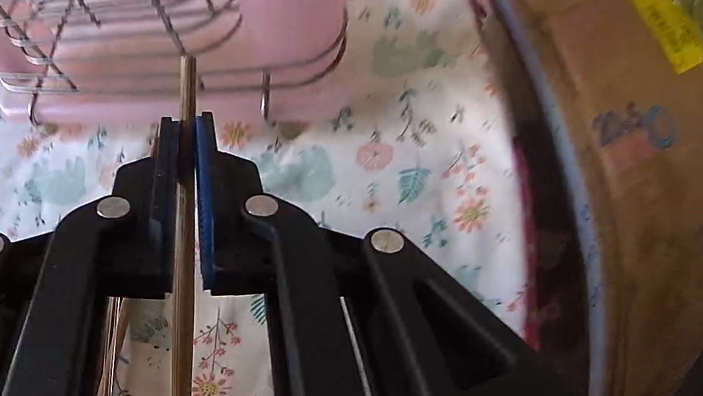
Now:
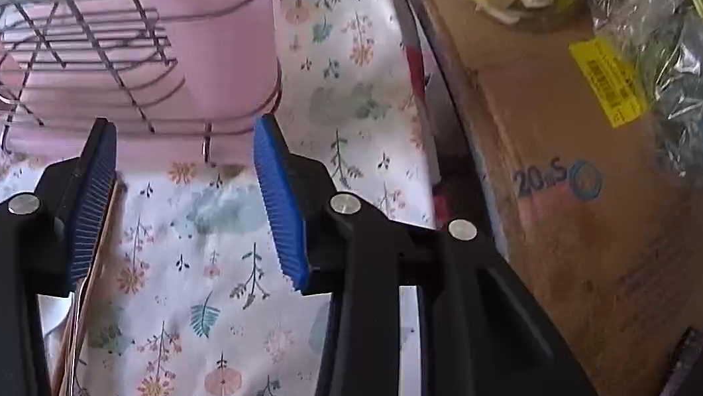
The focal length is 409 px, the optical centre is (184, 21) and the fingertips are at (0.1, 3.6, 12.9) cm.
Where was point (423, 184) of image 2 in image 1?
[502, 136]
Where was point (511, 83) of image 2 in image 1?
[580, 27]
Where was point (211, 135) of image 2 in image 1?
[269, 88]
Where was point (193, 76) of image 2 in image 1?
[250, 9]
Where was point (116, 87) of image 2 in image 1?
[160, 41]
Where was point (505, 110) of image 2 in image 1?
[577, 55]
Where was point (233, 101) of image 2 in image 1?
[297, 42]
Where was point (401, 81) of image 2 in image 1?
[468, 27]
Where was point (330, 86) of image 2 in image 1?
[393, 36]
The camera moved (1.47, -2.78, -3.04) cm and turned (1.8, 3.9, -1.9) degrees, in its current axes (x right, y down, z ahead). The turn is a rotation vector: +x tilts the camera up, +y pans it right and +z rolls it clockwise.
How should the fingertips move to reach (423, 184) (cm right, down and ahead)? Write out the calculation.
Same point in image 1: (502, 136)
Lens distortion: too large to triangulate
Estimated depth ~ 22.1 cm
Right of the camera ~ 15.7 cm
Down from the camera ~ 10.7 cm
From the fingertips = (right, down, depth) - fingertips = (15.7, 10.7, 22.1) - (0.1, 3.6, 12.9) = (15.6, 7.1, 9.2) cm
Is that point where the fingertips would close? no
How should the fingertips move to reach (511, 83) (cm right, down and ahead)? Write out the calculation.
Same point in image 1: (580, 27)
Lens distortion: too large to triangulate
Estimated depth ~ 23.3 cm
Right of the camera ~ 24.6 cm
Down from the camera ~ 4.7 cm
From the fingertips = (right, down, depth) - fingertips = (24.6, 4.7, 23.3) - (0.1, 3.6, 12.9) = (24.5, 1.1, 10.4) cm
Is that point where the fingertips would close? no
